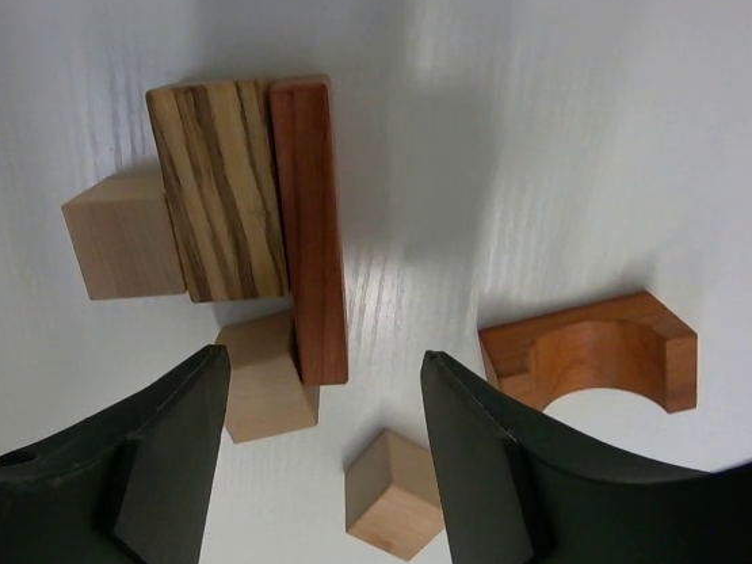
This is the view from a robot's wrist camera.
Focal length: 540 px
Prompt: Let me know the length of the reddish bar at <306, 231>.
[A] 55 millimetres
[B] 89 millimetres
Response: B

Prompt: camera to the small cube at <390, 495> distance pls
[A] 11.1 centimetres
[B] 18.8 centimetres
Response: B

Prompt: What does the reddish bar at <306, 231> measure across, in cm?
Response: 1.5 centimetres

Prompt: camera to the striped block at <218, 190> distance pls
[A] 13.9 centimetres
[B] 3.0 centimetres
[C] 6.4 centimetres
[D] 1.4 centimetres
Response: A

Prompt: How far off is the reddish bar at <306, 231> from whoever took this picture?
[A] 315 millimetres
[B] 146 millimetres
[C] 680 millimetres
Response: B

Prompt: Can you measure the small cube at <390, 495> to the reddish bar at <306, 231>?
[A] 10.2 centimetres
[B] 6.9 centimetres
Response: A

